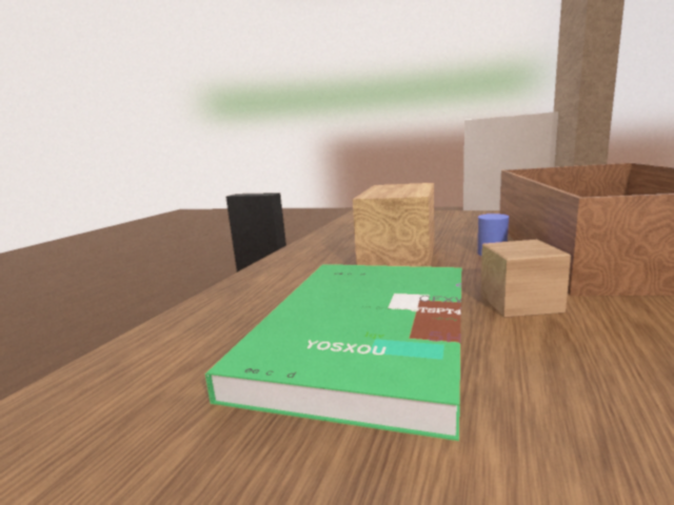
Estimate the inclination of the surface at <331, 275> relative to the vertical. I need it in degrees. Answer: 90
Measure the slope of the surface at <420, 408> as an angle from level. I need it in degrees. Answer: 90
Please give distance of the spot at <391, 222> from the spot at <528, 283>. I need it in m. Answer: 0.14
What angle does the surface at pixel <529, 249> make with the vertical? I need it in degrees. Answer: 90
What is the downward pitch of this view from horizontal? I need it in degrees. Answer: 16
